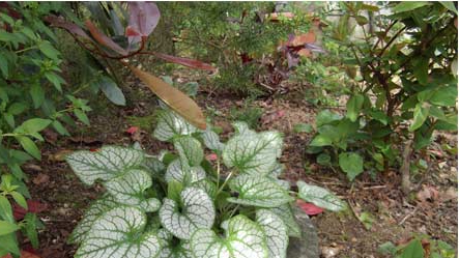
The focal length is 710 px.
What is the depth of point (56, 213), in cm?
175.8
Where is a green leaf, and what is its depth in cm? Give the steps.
Pixel: (119, 241)
Endpoints: (76, 254), (153, 232)
Apparent size = √((153 − 76)² + (254 − 232)²) = 80 px
True size ≈ 15.6 cm
Depth = focal length × true size / apparent size = 710 × 15.6 / 80 = 138.4 cm
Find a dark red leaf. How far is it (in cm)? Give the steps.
Pixel: (184, 61)
Endpoints: (148, 53), (216, 68)
Apparent size = √((216 − 148)² + (68 − 53)²) = 70 px
True size ≈ 14.0 cm
Depth = focal length × true size / apparent size = 710 × 14.0 / 70 = 142.0 cm
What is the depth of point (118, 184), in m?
1.442
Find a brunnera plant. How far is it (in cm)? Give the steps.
Pixel: (192, 207)
Endpoints: (86, 211), (341, 203)
Apparent size = √((341 − 86)² + (211 − 203)²) = 255 px
True size ≈ 51.9 cm
Depth = focal length × true size / apparent size = 710 × 51.9 / 255 = 144.5 cm
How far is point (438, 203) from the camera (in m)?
1.972
